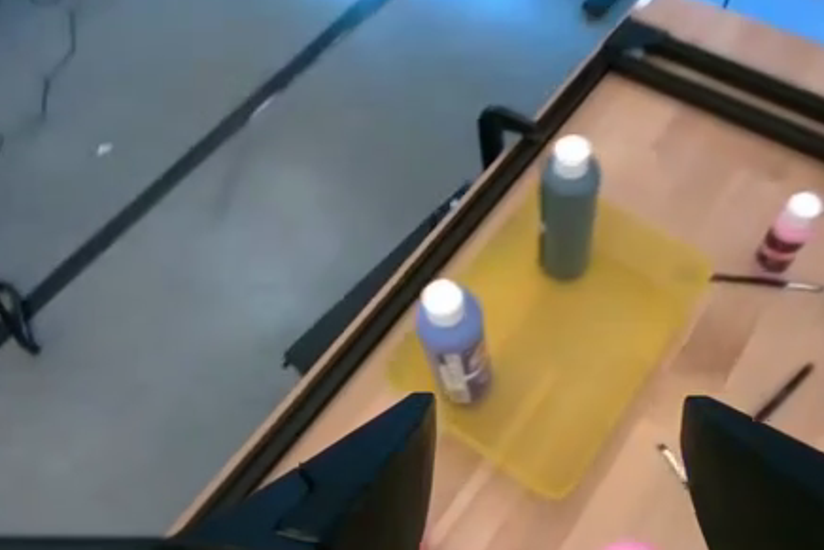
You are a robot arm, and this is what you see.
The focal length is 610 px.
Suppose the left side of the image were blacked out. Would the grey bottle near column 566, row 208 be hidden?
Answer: No
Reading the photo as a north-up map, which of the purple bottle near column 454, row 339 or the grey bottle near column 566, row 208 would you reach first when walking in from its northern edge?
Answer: The grey bottle
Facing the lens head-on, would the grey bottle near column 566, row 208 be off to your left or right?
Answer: Left
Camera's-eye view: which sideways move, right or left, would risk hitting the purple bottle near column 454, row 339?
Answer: Left
